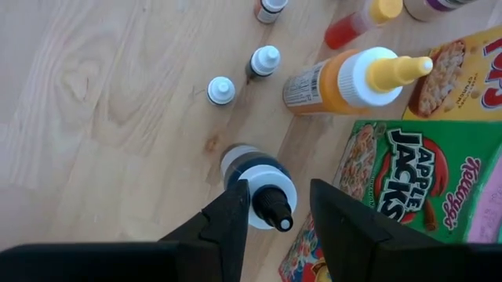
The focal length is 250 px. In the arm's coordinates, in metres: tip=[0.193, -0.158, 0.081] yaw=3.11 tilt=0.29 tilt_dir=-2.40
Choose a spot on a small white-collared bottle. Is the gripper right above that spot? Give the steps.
Small white-collared bottle: at (263, 192)
Going straight down, the gripper lands at: (276, 187)
Error right in the picture ≈ -0.005 m
Error up in the picture ≈ -0.002 m
Picture right, in the arm's axes = (cos(yaw), sin(yaw)) = (cos(3.11), sin(3.11)) = (-1.000, 0.032)
Picture up, in the arm's axes = (-sin(yaw), cos(yaw)) = (-0.032, -1.000)
Move = error right * picture right + error up * picture up = -0.005 * (-1.000, 0.032) + (-0.002) * (-0.032, -1.000) = (0.005, 0.002) m
New position = tip + move = (0.193, -0.158) + (0.005, 0.002) = (0.198, -0.156) m
Distance to move = sqrt(0.005^2 + 0.002^2) = 0.005 m
Lined up (within 0.02 m)? 0.005 < 0.02, so yes
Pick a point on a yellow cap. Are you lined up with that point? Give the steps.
Yellow cap: at (386, 74)
Going straight down, the gripper lands at: (276, 187)
Error right in the picture ≈ 0.043 m
Error up in the picture ≈ 0.048 m
Picture right, in the arm's axes = (cos(yaw), sin(yaw)) = (cos(3.11), sin(3.11)) = (-1.000, 0.032)
Picture up, in the arm's axes = (-sin(yaw), cos(yaw)) = (-0.032, -1.000)
Move = error right * picture right + error up * picture up = 0.043 * (-1.000, 0.032) + 0.048 * (-0.032, -1.000) = (-0.045, -0.047) m
New position = tip + move = (0.193, -0.158) + (-0.045, -0.047) = (0.148, -0.205) m
Distance to move = sqrt((-0.045)^2 + (-0.047)^2) = 0.065 m
Lined up (within 0.02 m)? 0.065 >= 0.02, so no
